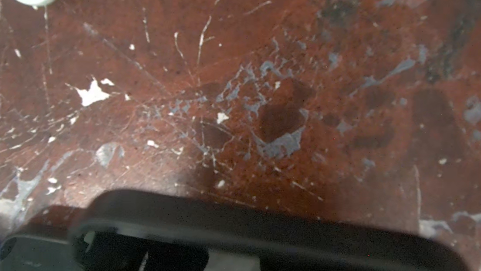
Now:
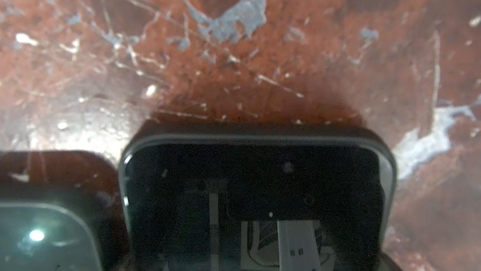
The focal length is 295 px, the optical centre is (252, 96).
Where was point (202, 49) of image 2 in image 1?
[257, 161]
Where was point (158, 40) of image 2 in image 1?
[231, 152]
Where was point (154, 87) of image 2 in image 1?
[223, 182]
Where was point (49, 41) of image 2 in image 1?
[165, 146]
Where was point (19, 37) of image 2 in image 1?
[149, 142]
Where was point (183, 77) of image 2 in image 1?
[243, 177]
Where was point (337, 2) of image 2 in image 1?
[346, 141]
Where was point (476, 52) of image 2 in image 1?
[446, 182]
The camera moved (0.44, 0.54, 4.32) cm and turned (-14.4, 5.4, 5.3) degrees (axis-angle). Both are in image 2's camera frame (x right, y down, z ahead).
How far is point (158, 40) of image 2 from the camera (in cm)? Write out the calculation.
Same point in image 1: (231, 152)
Lens distortion: small
With the camera's turn undone = (231, 152) rotated by (14.4, -5.4, -5.3) degrees = (205, 80)
Parallax in x = 205 - 158 = 47 px
Pixels from centre = 205 - 252 = -47 px
Depth = (focal length * move right - pixels from centre * move ahead) / parallax = (295 * 0.44 - (-47) * 4.32) / 47 = (129.8 - (-203.04)) / 47 = 332.84 / 47 = 7.1 cm
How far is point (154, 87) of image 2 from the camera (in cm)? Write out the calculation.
Same point in image 1: (223, 182)
Lens distortion: small, but non-square pixels can throw off triangulation
Estimated depth ~ 7.7 cm
